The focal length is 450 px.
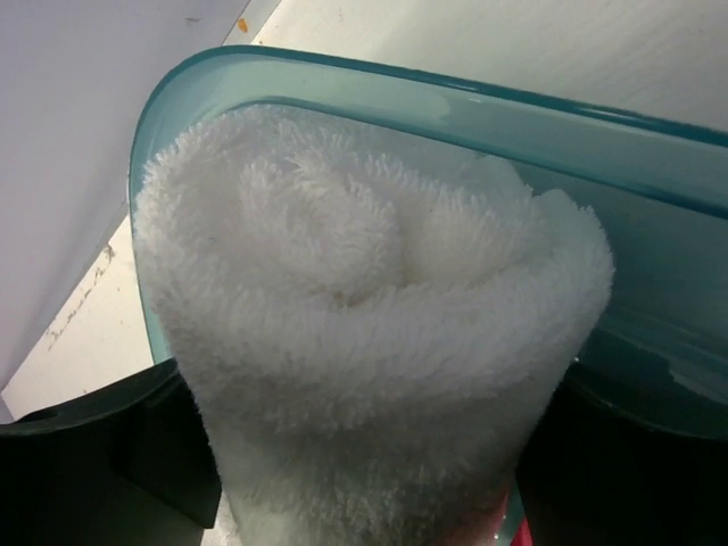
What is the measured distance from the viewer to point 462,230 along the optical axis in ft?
0.241

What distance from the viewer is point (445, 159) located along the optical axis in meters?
0.086

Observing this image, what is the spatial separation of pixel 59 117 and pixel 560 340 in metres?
0.280

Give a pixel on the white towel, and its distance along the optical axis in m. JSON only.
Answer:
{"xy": [364, 330], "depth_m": 0.063}

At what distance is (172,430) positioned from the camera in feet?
0.294

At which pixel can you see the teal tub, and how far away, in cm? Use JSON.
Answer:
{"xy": [454, 96], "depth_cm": 8.4}

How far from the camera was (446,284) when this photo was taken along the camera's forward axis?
0.070m

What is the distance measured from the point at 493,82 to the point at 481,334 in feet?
0.425

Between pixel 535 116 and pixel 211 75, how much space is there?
84mm

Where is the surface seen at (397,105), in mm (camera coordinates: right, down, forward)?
(5, -36, 91)

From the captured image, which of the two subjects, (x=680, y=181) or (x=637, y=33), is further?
(x=637, y=33)

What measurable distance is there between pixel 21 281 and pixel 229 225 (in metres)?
0.452

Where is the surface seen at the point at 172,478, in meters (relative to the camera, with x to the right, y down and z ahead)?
(-0.041, 0.040, 0.090)

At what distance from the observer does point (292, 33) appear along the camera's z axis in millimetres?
206

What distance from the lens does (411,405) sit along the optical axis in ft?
0.207

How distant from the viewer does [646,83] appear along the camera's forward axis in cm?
13.7

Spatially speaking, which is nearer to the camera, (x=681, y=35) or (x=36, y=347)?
(x=681, y=35)

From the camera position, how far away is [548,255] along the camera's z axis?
0.233 feet
